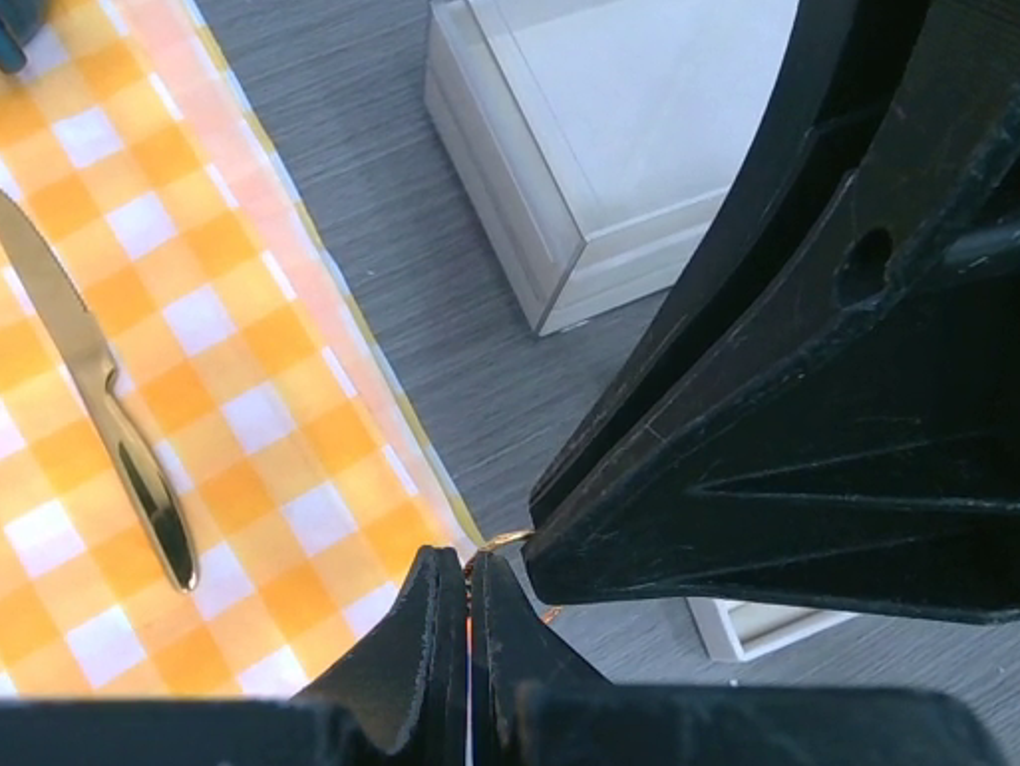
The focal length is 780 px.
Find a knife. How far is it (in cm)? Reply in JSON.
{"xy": [76, 335], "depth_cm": 34.1}
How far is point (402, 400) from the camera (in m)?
0.36
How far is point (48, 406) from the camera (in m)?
0.33
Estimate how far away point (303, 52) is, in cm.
38.5
